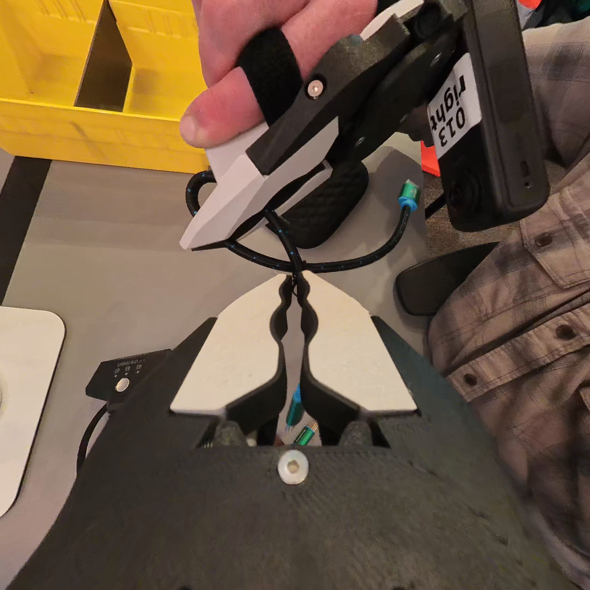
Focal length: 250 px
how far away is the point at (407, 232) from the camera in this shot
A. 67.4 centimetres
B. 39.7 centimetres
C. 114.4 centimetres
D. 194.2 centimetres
B.
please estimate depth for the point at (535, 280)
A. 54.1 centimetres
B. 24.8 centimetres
B.
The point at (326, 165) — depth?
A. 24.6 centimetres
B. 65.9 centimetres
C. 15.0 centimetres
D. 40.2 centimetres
C.
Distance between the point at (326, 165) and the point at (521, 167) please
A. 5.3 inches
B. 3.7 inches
B.
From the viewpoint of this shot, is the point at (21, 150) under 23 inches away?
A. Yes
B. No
A.
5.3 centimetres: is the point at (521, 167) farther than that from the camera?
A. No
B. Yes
B.
